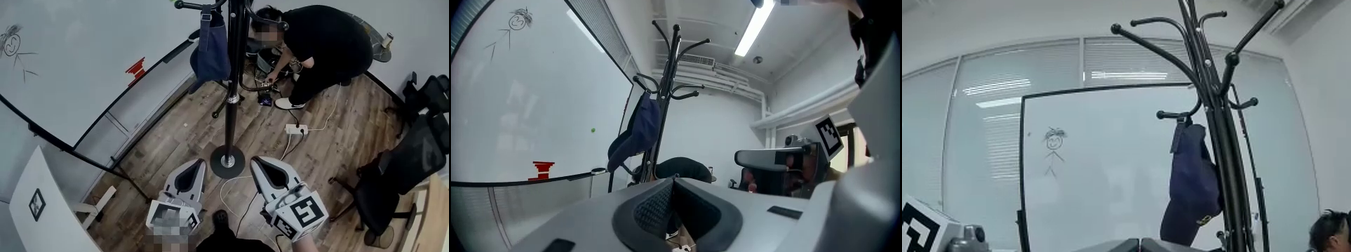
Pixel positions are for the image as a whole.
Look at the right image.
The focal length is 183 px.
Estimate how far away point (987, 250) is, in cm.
16.2
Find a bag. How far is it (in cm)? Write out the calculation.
Location: (1192, 184)
Opposite edges: (1170, 181), (1218, 188)
Size in pixels = √((1218 - 1170)² + (188 - 181)²) = 49 px
Physical size ≈ 8.8 cm
Distance = focal length · physical size / size in pixels = 183 · 8.8 / 49 = 32.9 cm
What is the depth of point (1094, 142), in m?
0.849
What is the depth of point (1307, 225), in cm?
141.9
